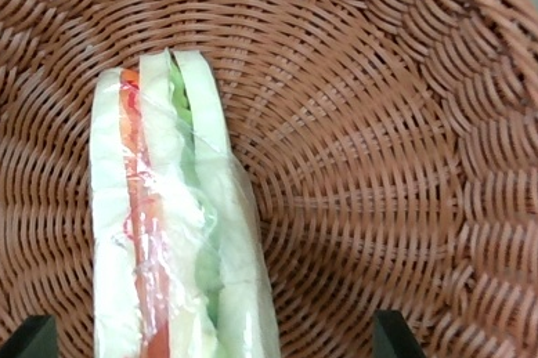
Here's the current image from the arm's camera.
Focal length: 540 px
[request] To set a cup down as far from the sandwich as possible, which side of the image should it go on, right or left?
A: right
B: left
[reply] A
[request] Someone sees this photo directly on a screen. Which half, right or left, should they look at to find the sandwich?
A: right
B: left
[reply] B
